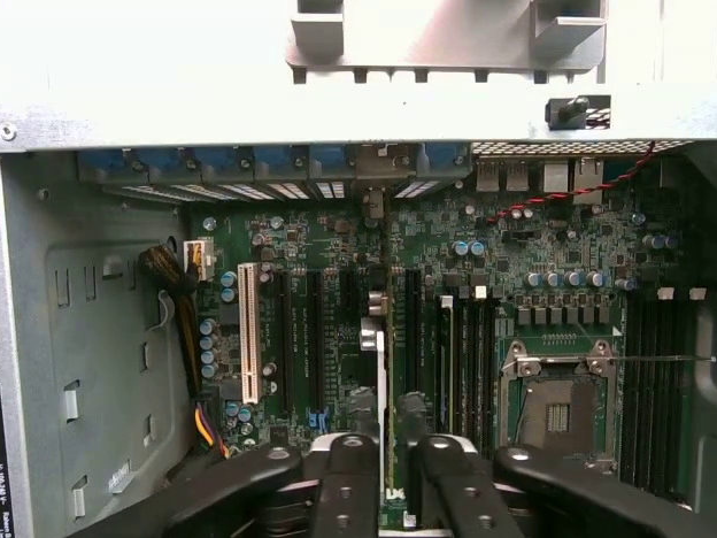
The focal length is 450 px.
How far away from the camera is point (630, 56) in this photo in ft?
0.97

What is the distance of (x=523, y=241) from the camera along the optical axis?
285 millimetres

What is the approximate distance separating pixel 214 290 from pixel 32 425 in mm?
143

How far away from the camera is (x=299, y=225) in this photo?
283 millimetres

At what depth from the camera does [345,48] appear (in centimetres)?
29.0

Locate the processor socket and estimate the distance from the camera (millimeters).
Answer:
(556, 410), 293 millimeters

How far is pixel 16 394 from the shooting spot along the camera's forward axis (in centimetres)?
14.2

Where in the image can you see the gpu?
(386,371)

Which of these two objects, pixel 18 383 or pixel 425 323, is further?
pixel 425 323

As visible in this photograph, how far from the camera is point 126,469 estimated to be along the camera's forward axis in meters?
0.21

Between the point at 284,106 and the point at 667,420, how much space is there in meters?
0.32

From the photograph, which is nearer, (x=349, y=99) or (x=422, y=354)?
(x=349, y=99)

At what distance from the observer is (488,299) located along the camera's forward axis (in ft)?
0.91

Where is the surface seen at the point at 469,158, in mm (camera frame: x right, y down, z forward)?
(43, -43, 175)

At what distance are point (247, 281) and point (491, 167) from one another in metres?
0.16

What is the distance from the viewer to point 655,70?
0.30m

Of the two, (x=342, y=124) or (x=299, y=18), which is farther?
(x=299, y=18)

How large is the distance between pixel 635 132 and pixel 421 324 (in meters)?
0.18

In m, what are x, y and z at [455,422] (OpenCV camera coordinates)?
(0.063, 0.099, 0.290)
